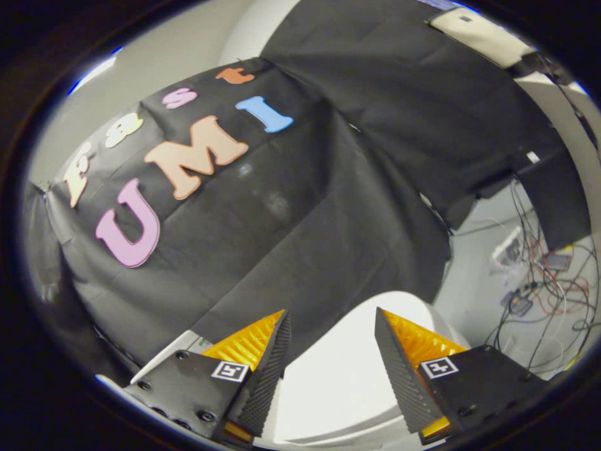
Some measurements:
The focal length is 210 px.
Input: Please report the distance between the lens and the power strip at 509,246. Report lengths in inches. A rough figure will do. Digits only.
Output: 18
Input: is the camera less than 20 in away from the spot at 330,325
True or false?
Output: false
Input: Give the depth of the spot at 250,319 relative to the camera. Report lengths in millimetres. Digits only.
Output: 652
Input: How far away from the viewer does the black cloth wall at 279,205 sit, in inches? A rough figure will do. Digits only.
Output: 31
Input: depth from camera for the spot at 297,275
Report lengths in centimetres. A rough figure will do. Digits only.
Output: 73
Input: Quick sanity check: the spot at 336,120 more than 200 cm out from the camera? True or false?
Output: false
